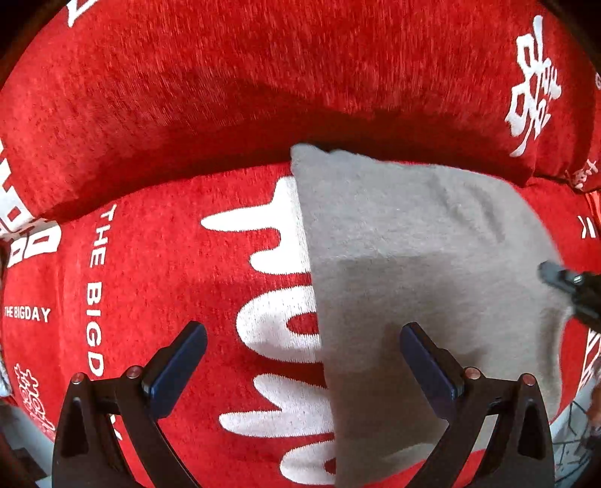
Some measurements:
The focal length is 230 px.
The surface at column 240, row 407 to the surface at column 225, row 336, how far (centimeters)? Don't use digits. Six centimetres.
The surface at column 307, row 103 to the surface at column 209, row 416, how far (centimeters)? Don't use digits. Twenty-eight centimetres.
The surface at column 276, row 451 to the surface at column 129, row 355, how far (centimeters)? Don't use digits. Seventeen centimetres.
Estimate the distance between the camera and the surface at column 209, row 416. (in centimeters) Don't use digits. Sixteen centimetres.
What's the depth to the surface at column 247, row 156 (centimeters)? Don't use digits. Twenty-two centimetres.
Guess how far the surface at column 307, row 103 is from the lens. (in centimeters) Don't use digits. Fifteen centimetres.
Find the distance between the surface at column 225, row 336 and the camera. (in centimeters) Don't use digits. Eighteen centimetres.
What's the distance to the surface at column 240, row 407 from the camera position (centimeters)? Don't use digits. Sixteen centimetres.
